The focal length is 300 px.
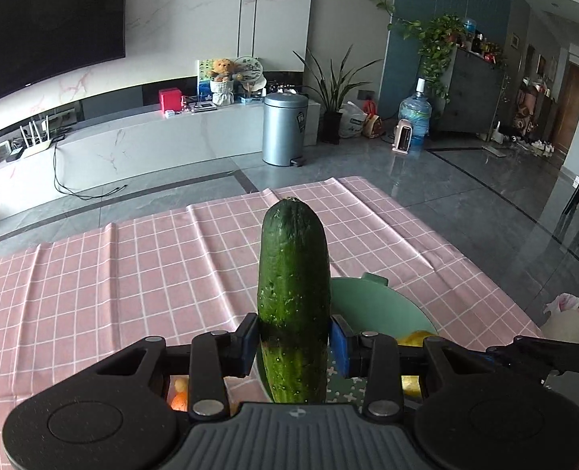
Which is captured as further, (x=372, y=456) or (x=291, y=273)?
(x=291, y=273)

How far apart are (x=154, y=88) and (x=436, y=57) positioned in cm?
226.7

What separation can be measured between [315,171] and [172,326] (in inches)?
57.37

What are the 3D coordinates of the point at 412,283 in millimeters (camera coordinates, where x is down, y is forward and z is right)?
(77, 449, 198)

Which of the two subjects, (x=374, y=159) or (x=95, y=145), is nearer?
(x=95, y=145)

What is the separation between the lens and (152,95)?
157.7 cm

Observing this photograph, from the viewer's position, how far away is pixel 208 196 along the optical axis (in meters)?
1.40

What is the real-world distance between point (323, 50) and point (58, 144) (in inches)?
72.27

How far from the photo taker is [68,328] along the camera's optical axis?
32.7cm

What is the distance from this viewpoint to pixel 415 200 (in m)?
1.53

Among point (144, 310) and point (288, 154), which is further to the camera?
point (288, 154)

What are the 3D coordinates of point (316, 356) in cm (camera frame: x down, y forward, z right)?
(5.4, 12.5, 1.2)

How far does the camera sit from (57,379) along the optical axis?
26.3 cm

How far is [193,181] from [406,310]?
1418mm

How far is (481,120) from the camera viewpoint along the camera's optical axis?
2682 millimetres

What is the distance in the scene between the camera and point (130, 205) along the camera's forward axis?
4.344 feet

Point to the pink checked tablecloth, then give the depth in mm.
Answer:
(135, 262), 446 mm

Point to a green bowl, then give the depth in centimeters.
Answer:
(380,307), 33.8 centimeters

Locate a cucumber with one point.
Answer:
[294,287]

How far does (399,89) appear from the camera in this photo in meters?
2.35
